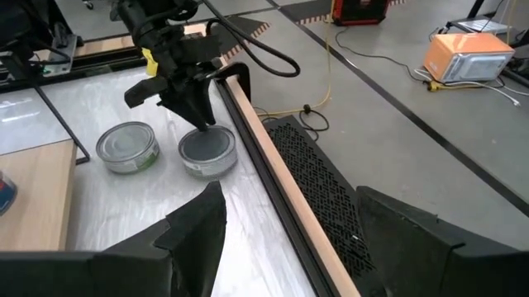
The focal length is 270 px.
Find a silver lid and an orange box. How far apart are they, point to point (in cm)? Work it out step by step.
Silver lid: at (126, 141), depth ≈ 41.0 cm
Orange box: at (467, 57), depth ≈ 187.5 cm
Difference across the image ≈ 175.6 cm
Depth difference = 187.5 - 41.0 = 146.5 cm
Distance = √(difference across the image² + depth difference²) = √(175.6² + 146.5²) = 228.7 cm
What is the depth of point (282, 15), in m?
2.954
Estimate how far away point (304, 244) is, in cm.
32.6
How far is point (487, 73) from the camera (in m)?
1.997
